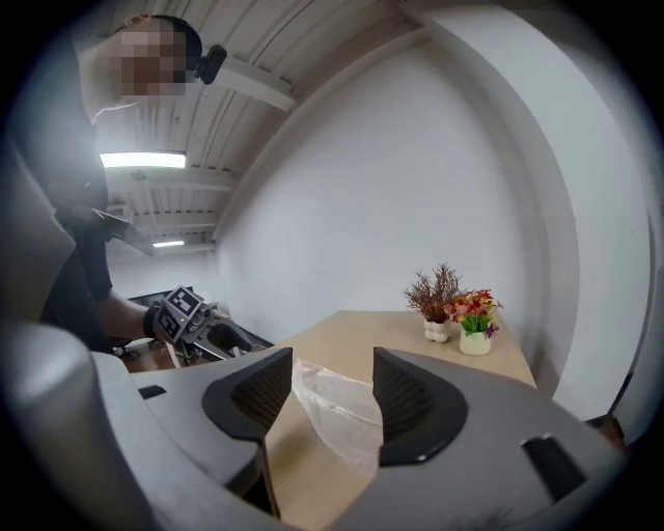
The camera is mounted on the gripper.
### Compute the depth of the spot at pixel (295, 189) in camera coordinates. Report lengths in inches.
about 55.8 in

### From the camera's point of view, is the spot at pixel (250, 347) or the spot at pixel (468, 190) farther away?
the spot at pixel (468, 190)

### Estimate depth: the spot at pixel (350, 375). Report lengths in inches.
about 17.2 in

